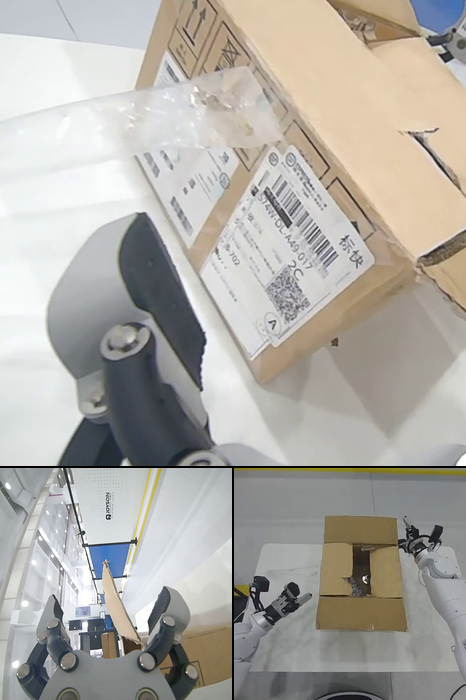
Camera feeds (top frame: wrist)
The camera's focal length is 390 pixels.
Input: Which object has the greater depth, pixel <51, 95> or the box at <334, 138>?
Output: Pixel <51, 95>
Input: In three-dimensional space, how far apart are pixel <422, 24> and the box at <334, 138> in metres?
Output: 4.155 m
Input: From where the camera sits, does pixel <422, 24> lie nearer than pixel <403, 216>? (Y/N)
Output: N
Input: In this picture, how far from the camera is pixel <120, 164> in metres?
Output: 0.342 m
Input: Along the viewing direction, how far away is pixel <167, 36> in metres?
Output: 0.278 m
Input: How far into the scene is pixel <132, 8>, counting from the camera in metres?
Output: 1.592 m
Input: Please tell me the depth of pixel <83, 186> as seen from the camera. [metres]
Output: 0.318 m
